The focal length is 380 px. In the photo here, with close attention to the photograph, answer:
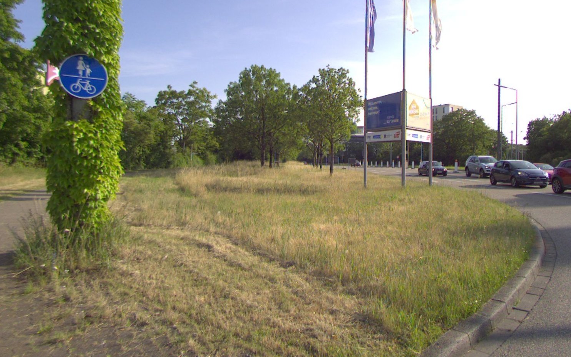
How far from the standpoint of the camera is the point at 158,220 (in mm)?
7812

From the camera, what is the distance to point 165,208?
30.6ft

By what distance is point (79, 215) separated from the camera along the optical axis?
8874 mm

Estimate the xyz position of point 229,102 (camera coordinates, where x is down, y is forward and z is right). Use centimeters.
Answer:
(-717, 3732, -552)

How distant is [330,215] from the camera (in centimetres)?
846

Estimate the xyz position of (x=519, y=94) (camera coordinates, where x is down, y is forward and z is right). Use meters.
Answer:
(-8.31, 38.48, 24.26)

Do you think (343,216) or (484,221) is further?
(343,216)

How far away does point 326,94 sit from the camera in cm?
3318

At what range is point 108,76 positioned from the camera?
5.45 m

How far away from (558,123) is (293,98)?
57.9 metres

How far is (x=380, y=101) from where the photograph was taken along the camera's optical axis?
18139 mm

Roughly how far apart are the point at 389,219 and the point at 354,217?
82 centimetres

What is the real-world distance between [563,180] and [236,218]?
15.7 metres

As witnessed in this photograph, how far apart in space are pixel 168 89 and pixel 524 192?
47.5 meters

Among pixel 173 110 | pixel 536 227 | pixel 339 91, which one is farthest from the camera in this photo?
pixel 173 110

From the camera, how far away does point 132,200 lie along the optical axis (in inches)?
470

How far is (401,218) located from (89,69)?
6263 millimetres

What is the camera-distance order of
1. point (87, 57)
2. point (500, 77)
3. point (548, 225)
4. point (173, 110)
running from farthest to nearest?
point (173, 110)
point (500, 77)
point (548, 225)
point (87, 57)

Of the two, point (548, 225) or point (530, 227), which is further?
point (548, 225)

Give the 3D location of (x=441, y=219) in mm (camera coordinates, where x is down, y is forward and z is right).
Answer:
(808, 7823, 3215)

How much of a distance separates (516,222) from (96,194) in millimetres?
13647

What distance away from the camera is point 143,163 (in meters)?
42.3
